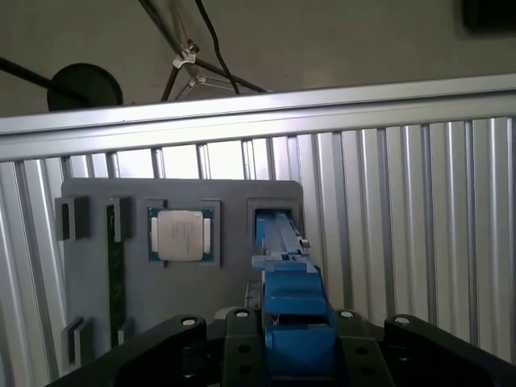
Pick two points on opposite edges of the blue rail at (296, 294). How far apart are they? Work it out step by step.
Actual span ≈ 2.0 cm
Edge pixels: (263, 299), (324, 290)
Span in the image = √((324 − 263)² + (299 − 290)²) = 62 px
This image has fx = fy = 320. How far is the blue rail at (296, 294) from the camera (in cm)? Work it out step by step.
Distance from the camera = focal length × actual span ÷ span in the image = 320 × 2.0 ÷ 62 = 10.3 cm
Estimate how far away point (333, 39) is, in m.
1.079
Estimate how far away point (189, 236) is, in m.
0.263
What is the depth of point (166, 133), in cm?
27.5
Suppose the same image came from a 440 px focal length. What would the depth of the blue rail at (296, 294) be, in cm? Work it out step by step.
Distance from the camera = focal length × actual span ÷ span in the image = 440 × 2.0 ÷ 62 = 14.2 cm
